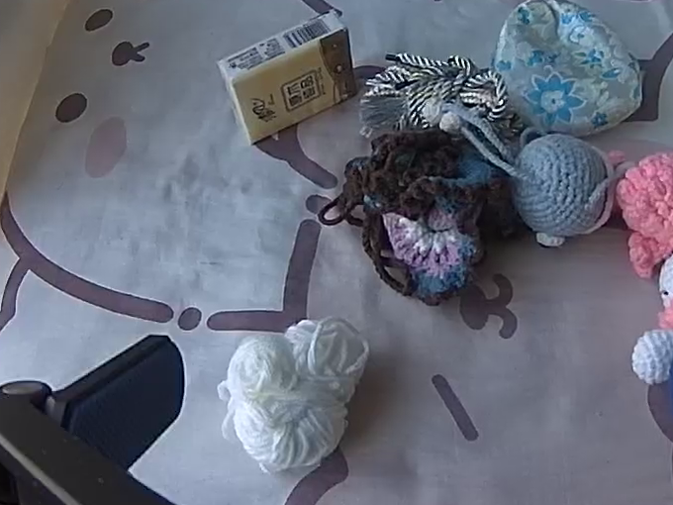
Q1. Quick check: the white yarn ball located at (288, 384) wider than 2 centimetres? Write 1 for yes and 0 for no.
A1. 1

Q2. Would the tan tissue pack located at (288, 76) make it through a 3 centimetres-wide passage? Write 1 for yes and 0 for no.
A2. 0

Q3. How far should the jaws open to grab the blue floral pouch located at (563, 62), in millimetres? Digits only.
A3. 93

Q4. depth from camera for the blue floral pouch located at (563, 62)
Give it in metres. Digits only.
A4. 0.435

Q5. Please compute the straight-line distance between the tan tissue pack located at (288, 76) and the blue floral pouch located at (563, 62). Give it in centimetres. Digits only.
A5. 16.2

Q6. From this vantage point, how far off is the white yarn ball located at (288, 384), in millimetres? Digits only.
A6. 300

